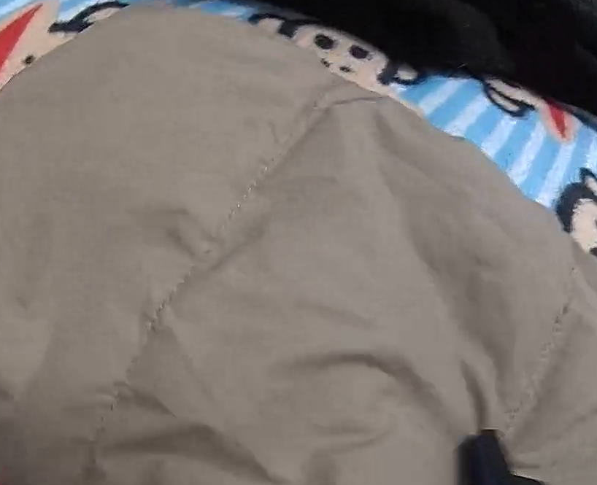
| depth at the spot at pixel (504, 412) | 90 millimetres. |
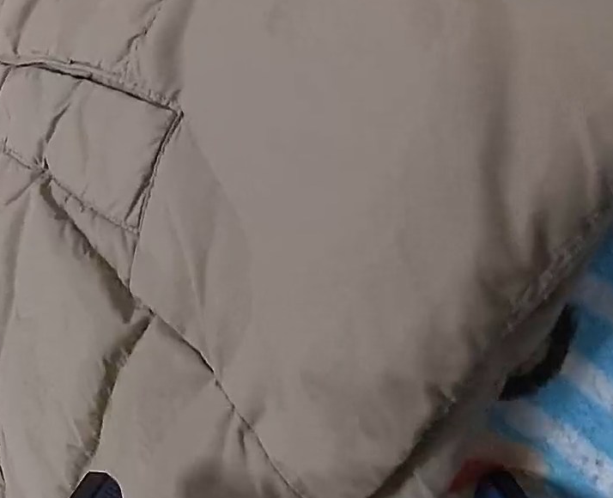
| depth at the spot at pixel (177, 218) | 125 millimetres. |
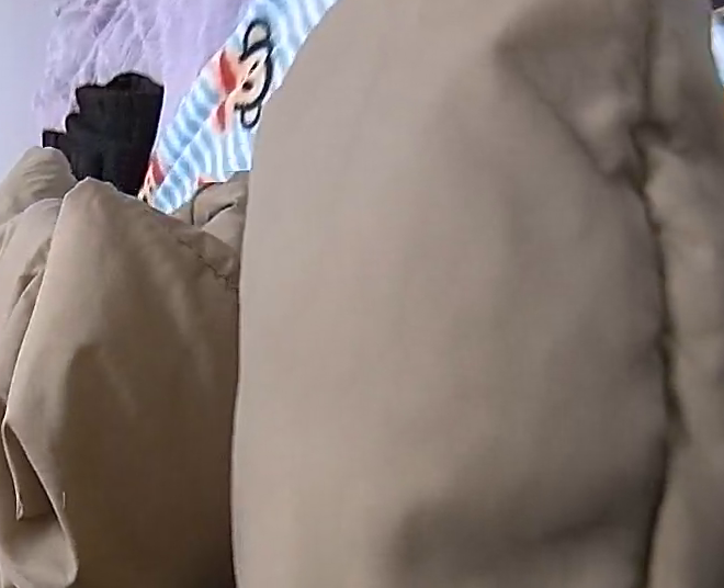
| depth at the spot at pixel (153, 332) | 102 millimetres. |
